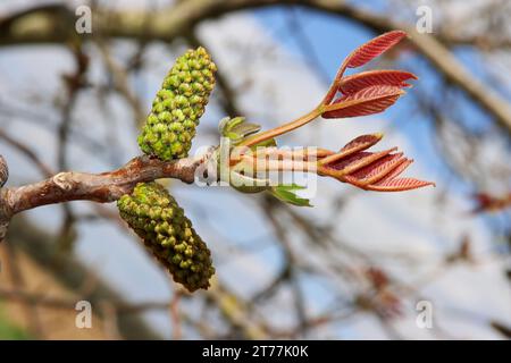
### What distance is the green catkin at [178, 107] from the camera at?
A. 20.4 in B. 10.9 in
B

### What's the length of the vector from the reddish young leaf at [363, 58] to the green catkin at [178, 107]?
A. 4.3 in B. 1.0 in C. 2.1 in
C

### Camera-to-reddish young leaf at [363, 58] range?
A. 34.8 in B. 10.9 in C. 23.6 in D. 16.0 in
B

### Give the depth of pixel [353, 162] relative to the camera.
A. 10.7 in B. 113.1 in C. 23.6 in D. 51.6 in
A

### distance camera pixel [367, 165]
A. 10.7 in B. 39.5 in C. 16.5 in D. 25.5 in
A

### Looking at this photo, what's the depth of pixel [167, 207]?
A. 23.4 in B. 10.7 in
B

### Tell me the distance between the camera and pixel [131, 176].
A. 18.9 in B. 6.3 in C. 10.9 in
C

